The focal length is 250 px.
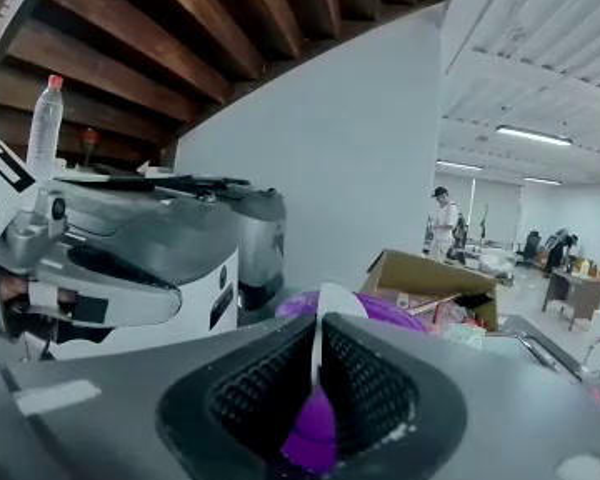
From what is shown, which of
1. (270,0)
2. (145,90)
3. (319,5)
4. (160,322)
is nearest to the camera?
(160,322)

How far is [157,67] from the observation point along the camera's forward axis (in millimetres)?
944

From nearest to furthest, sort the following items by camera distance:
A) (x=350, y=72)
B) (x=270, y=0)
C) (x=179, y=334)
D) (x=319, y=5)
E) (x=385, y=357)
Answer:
(x=385, y=357) < (x=179, y=334) < (x=270, y=0) < (x=319, y=5) < (x=350, y=72)

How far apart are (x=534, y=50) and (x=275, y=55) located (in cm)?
212.0

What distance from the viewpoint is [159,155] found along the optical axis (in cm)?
167.0

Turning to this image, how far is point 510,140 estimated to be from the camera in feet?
8.93

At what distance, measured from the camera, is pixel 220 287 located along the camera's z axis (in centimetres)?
55.0

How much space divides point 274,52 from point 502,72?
198.7cm

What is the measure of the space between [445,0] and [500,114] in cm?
232.4

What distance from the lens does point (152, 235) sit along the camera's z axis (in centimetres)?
37.5

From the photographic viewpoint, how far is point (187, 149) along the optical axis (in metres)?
1.57

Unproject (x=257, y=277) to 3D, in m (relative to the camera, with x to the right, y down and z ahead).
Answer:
(-0.181, 0.161, 1.090)

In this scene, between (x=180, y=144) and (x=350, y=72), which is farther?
(x=180, y=144)

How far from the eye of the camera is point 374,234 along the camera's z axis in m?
1.43

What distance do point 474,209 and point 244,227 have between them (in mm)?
4334

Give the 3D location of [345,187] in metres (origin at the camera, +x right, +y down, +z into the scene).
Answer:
(0.260, -0.296, 1.399)

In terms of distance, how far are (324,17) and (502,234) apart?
462.5 centimetres

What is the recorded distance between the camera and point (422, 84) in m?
1.21

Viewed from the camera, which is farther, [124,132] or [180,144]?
[180,144]

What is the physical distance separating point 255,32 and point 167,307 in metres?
1.41

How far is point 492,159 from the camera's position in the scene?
10.805 feet

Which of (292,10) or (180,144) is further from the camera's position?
(180,144)

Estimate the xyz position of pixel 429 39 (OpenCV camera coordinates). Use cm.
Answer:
(79.0, -121.4, 112.4)
